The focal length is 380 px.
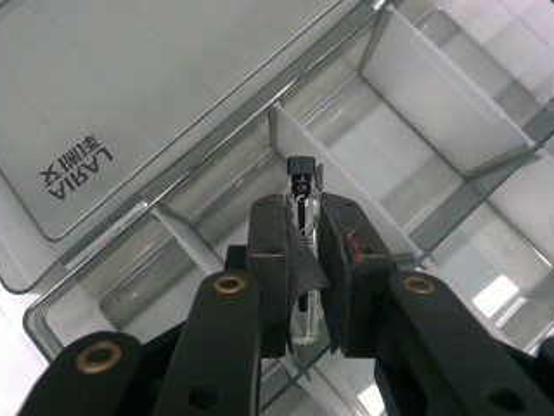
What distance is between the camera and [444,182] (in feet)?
0.500

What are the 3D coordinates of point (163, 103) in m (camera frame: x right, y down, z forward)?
(-0.048, -0.044, 0.157)

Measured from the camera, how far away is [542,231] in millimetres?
139

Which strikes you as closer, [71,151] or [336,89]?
[71,151]

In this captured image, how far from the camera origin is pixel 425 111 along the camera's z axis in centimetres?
14.4

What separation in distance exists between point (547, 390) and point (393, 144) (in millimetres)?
111

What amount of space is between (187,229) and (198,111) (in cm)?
5.1

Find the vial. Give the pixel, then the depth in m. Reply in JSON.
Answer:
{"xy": [302, 191], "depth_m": 0.113}

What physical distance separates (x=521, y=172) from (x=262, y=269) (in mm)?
98

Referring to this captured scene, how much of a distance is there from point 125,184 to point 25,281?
0.202 ft

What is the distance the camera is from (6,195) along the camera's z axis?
0.150 meters

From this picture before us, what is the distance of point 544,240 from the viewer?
142 millimetres

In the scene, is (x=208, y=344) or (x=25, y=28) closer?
(x=208, y=344)

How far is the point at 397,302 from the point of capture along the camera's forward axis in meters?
0.067

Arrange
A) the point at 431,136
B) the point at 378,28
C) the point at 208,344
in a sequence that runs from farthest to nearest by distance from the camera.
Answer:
1. the point at 431,136
2. the point at 378,28
3. the point at 208,344

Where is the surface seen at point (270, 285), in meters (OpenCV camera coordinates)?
(-0.001, 0.016, 0.079)

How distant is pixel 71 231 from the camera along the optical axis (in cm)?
12.8

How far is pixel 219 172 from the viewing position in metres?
0.151
